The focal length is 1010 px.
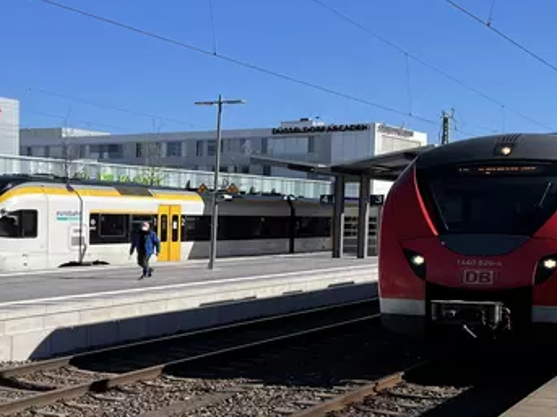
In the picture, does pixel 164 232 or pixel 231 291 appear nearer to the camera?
pixel 231 291

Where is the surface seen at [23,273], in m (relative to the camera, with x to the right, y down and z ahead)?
(-6.65, 1.68, 25.75)

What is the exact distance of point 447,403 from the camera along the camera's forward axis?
1117cm

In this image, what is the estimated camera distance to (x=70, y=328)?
14697 mm

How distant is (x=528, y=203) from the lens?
1147cm

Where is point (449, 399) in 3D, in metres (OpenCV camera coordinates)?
(1.83, 2.10, 11.36)

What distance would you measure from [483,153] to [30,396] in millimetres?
5786

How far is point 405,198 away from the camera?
11932 mm

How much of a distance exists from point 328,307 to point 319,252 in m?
23.7

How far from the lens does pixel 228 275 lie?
2585cm

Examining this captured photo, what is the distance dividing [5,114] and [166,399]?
52971 millimetres

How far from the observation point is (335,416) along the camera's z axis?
401 inches

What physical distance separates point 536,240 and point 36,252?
1847 centimetres

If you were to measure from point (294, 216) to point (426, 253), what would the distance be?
106 feet

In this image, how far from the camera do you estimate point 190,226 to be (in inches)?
1391

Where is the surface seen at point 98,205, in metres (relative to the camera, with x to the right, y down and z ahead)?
(-5.37, -0.12, 29.82)

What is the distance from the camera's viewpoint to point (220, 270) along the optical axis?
28.2 m

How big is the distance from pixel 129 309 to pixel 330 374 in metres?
4.76

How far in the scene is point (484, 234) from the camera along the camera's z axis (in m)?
11.4
